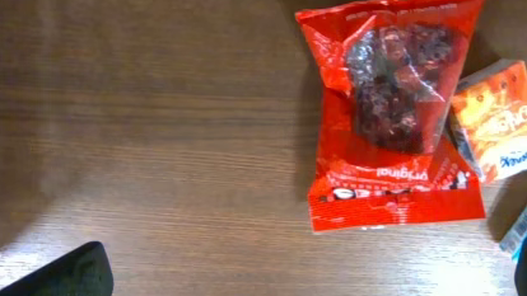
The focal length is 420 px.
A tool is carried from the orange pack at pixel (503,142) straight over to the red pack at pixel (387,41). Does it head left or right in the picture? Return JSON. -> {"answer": "left"}
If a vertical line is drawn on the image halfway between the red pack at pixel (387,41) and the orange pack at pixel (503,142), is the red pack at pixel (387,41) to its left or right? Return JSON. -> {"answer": "left"}
